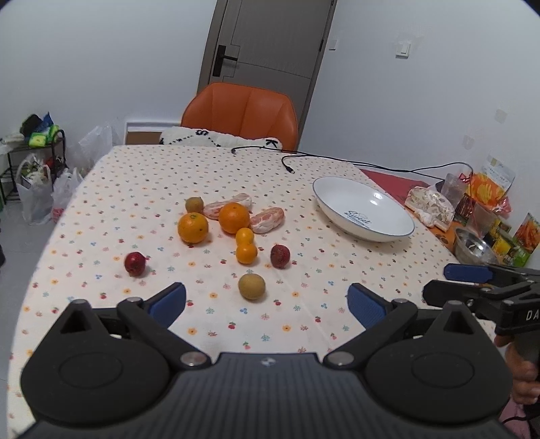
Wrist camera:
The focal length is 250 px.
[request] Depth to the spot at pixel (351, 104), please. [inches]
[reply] 54.5 inches
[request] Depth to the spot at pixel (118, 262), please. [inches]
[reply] 9.4 inches
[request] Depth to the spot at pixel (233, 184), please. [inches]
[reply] 17.8 inches
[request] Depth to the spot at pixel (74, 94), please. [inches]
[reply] 45.6 inches
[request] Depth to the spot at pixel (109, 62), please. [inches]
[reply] 45.3 inches
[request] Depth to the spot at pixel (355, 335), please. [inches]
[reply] 9.1 inches
